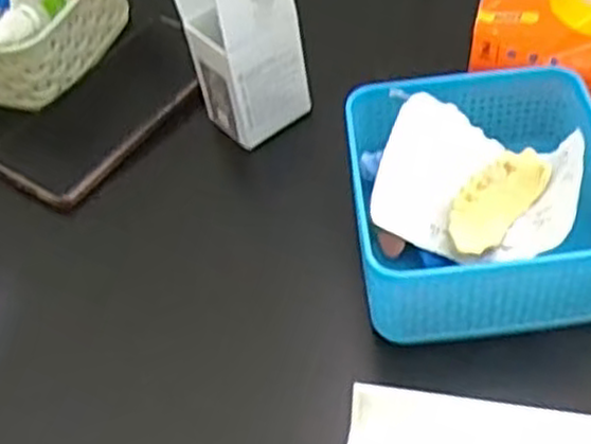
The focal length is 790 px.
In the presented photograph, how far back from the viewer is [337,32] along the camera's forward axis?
1.905 feet

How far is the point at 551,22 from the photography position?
45.9 cm

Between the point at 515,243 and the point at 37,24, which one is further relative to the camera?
the point at 37,24

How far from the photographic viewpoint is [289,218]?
0.55m

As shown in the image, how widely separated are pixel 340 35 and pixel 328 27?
0.01 m

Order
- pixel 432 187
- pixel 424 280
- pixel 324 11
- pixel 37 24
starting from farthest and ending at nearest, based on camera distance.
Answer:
pixel 324 11, pixel 37 24, pixel 432 187, pixel 424 280

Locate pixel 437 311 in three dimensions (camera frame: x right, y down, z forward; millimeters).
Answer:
(69, 43, 377)

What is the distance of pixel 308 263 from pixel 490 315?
0.685ft

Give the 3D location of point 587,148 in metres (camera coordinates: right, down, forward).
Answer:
(0.146, -0.037, 0.383)

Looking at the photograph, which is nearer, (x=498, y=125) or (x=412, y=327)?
(x=412, y=327)

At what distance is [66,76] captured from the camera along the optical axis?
1.774 feet

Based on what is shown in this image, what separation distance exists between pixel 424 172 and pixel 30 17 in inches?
10.56

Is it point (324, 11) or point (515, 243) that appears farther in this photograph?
point (324, 11)

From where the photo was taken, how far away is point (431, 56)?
0.65 m

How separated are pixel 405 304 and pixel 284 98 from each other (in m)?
0.18

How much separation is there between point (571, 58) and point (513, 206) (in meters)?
0.12

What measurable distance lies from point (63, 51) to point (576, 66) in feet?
1.07

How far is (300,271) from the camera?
1.870 feet

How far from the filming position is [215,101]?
495 mm

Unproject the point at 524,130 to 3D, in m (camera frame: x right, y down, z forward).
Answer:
(0.132, -0.053, 0.445)

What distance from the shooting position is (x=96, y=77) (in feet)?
1.84

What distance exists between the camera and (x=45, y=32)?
0.51 m

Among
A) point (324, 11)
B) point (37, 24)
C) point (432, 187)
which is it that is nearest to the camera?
point (432, 187)
